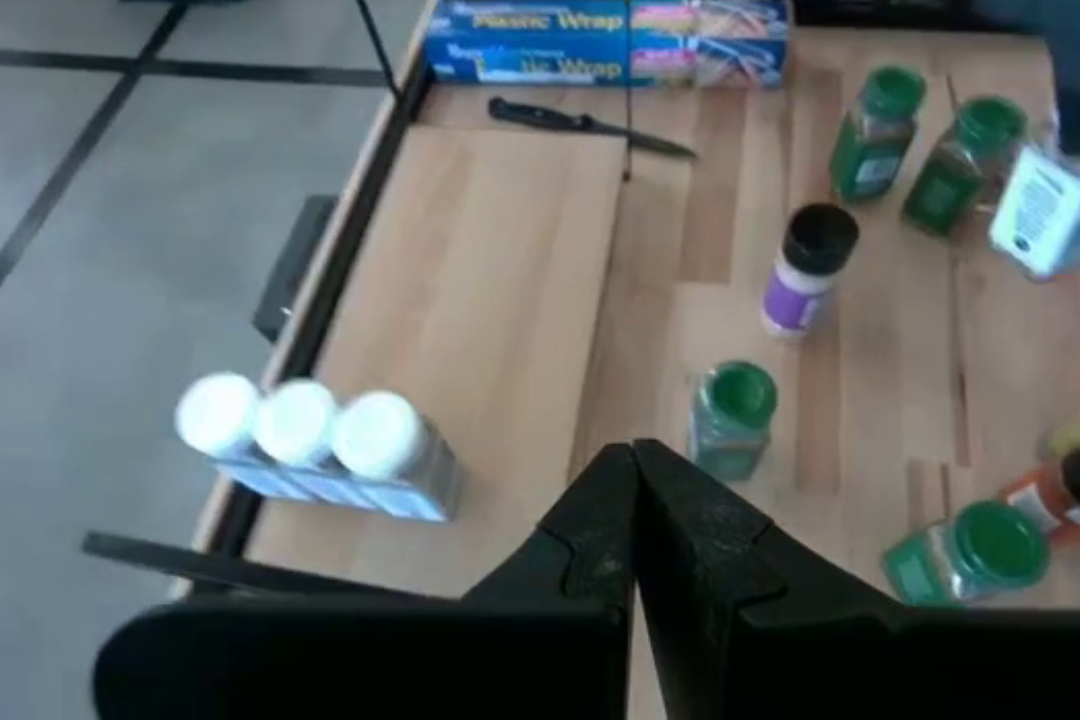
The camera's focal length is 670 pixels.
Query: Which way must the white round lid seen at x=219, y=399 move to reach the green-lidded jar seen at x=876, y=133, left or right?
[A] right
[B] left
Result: [A]
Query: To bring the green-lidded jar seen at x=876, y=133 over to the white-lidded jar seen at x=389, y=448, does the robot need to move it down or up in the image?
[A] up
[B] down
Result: [B]
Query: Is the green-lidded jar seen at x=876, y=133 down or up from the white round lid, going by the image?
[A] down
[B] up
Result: [B]
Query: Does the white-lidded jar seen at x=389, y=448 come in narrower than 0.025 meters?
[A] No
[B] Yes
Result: [A]
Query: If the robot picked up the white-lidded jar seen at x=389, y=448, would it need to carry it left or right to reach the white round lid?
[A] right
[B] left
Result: [B]
